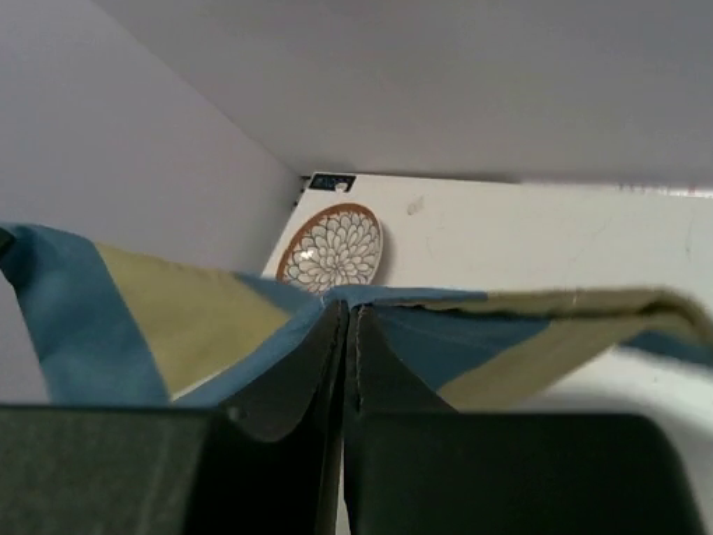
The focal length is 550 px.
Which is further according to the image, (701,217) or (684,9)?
(701,217)

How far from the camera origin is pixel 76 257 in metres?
0.352

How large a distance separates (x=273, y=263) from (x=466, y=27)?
572mm

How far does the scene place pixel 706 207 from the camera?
575 mm

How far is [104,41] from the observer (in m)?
0.799

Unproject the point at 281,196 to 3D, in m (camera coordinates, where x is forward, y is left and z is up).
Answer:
(1.066, 0.145, 0.139)

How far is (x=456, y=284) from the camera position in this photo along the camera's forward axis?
0.725 meters

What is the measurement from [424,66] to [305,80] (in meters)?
0.202

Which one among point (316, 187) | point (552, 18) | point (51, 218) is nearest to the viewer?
point (552, 18)

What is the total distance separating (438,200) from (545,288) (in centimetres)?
23.4

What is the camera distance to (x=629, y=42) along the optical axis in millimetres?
459

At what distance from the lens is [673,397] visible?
20.25 inches

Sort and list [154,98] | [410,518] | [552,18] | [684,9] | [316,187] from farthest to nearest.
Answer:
[316,187] > [154,98] > [552,18] > [684,9] > [410,518]

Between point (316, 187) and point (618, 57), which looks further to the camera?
point (316, 187)

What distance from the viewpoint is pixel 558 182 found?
2.310ft

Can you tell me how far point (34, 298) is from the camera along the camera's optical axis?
1.162 feet

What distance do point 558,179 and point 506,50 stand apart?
0.230 m

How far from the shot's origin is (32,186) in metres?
0.761

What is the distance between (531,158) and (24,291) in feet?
1.867

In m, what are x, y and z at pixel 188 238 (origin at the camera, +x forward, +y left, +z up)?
(0.937, 0.285, 0.050)

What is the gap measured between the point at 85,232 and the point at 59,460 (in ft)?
2.870

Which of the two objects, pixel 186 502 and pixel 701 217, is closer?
pixel 186 502

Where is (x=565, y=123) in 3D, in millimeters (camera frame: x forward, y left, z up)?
(596, -233, 160)
